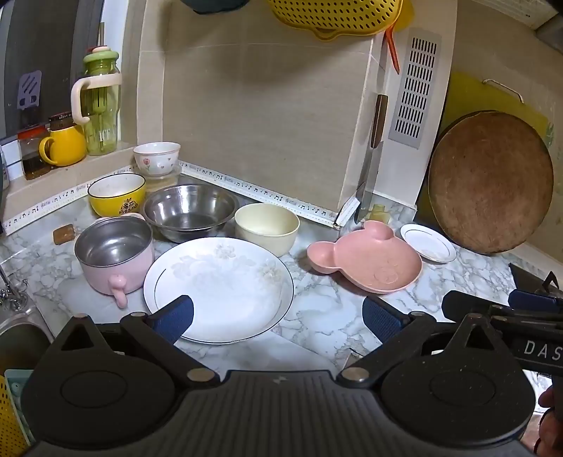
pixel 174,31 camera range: 44.4 centimeters
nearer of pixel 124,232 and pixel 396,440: pixel 396,440
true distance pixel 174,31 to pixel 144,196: 39.8 centimeters
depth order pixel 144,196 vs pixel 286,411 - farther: pixel 144,196
